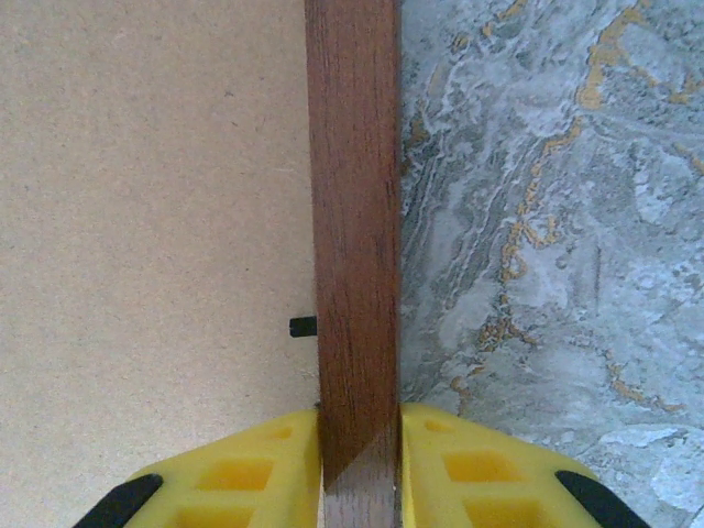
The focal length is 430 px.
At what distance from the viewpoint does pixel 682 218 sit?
0.266 ft

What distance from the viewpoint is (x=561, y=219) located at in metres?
0.09

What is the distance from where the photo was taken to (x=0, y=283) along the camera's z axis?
10.9cm

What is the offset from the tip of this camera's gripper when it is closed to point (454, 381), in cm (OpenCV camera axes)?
(2.1, -0.9, 0.2)

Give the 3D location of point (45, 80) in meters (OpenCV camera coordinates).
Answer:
(-0.070, -0.042, 0.096)

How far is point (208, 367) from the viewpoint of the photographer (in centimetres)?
10.6

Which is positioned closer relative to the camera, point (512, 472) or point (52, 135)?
point (512, 472)

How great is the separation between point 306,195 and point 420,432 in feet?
0.17

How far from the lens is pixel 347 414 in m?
0.09

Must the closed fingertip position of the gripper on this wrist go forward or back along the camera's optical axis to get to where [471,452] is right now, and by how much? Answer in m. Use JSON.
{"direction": "back", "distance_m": 0.022}

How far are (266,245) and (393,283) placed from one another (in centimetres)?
3.2

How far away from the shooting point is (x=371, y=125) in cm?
7.7

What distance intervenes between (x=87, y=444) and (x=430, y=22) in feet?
0.44

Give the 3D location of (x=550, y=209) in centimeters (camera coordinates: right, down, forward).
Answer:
(3.9, -1.1, 8.5)

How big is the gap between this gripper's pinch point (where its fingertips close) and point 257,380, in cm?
2.8

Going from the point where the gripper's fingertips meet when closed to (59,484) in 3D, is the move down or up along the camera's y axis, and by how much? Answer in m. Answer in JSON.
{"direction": "down", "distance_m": 0.027}

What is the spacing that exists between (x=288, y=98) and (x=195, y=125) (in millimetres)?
22

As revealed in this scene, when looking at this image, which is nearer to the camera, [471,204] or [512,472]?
[512,472]

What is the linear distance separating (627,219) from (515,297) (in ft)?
0.09

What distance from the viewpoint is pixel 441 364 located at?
0.312ft

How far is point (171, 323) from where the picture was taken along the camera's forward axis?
0.343 feet

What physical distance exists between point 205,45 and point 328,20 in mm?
30

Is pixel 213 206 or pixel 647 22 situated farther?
pixel 213 206

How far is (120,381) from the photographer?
11.1 cm

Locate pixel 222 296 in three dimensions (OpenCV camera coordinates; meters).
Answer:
(-0.031, 0.007, 0.101)
